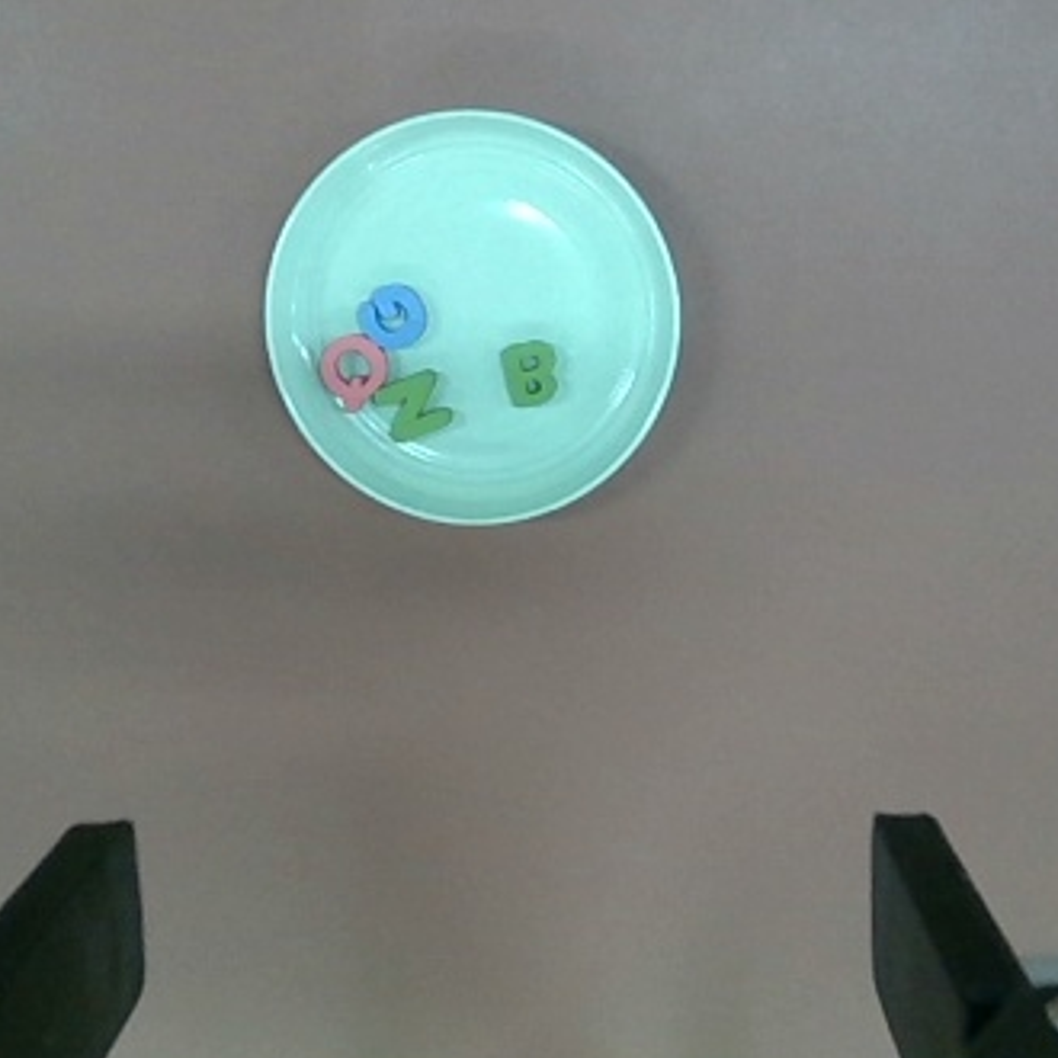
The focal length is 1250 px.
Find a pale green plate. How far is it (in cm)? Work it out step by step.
Position in the image: (517, 226)
Edge pixels: (264, 317), (681, 317)
Apparent size = 681 − 264 = 417 px
Real size ≈ 20.0 cm
Depth = focal length × real size ÷ apparent size = 1250 × 20.0 ÷ 417 = 60.0 cm
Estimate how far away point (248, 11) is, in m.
0.597
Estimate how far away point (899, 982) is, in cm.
13.6
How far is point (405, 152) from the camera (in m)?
0.597
